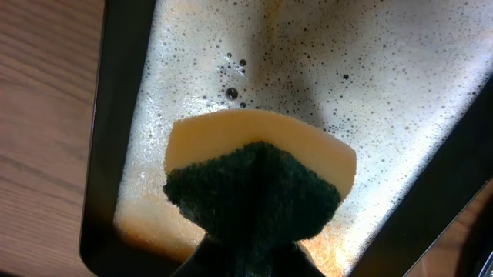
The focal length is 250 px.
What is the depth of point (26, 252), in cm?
22.1
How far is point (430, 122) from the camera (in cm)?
14.1
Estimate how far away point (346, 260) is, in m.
0.18
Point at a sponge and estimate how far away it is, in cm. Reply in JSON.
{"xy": [260, 171], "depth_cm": 6.7}
